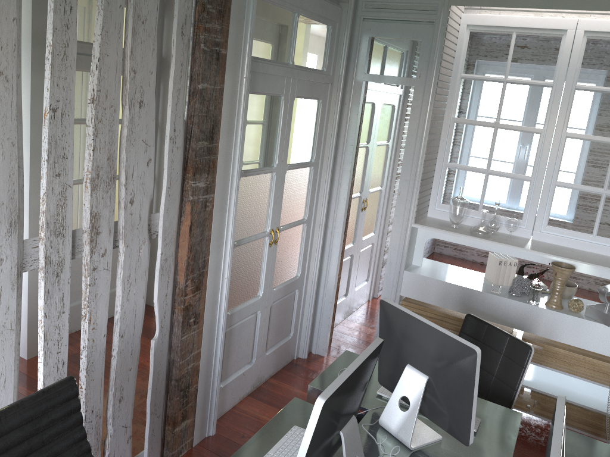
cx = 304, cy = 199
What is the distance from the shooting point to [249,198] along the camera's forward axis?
3.07 metres

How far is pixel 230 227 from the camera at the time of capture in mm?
2812

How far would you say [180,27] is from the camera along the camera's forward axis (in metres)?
2.27

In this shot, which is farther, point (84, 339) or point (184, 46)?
point (184, 46)

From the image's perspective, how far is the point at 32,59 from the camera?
10.5 feet

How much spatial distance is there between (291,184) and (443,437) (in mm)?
1838

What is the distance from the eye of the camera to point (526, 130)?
356 centimetres

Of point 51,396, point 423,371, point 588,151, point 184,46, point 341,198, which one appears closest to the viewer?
point 51,396

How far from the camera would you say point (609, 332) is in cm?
318

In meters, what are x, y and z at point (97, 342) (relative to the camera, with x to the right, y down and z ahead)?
(-0.87, 0.60, 2.22)

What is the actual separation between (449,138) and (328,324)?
1675mm

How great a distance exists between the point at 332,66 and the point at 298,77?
468 mm

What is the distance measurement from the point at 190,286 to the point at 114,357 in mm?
487

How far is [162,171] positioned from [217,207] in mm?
1881

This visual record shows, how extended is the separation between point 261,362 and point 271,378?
0.81ft

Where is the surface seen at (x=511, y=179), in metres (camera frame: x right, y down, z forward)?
(1.44, -0.14, 3.67)

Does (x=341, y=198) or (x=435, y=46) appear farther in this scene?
(x=341, y=198)

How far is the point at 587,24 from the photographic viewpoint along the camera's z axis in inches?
131

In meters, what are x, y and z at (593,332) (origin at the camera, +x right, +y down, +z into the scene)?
(1.76, 0.82, 3.22)

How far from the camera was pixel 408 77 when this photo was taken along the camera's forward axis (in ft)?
11.7

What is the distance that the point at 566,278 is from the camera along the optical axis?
10.9 feet

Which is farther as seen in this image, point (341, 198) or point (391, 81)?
point (341, 198)

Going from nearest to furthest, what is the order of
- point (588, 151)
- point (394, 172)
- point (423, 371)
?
point (423, 371) → point (588, 151) → point (394, 172)
